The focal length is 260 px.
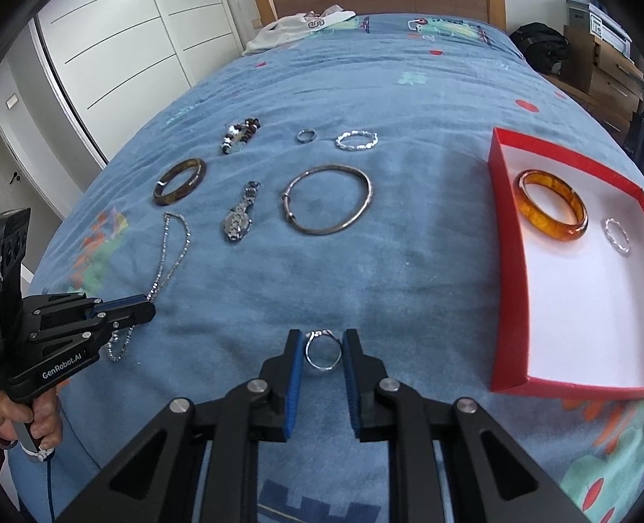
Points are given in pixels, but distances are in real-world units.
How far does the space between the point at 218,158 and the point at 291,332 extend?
0.786 feet

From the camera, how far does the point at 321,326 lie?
0.13 m

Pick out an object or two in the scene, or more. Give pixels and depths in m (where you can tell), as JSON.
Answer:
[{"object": "small ring", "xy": [323, 351]}, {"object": "red box", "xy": [508, 281], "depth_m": 0.110}]

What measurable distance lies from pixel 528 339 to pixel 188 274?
0.716 feet

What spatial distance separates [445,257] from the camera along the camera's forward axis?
0.455ft

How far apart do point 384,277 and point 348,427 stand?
3.26 inches

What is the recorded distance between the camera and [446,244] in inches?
5.63

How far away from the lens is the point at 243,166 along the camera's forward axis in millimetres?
243

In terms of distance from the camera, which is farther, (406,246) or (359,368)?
(406,246)

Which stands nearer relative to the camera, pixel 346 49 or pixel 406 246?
pixel 406 246

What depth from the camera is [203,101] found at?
0.49 meters

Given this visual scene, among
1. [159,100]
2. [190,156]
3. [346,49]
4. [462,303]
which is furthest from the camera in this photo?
[159,100]

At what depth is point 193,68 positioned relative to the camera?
107.5 centimetres

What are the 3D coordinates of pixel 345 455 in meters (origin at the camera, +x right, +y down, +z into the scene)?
(0.011, 0.092, 0.096)

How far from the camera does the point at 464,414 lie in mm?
59

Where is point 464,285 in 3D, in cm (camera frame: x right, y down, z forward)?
(7.9, 1.3, 12.7)

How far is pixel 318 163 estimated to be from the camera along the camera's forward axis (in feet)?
0.70

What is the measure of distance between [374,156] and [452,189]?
0.238 ft
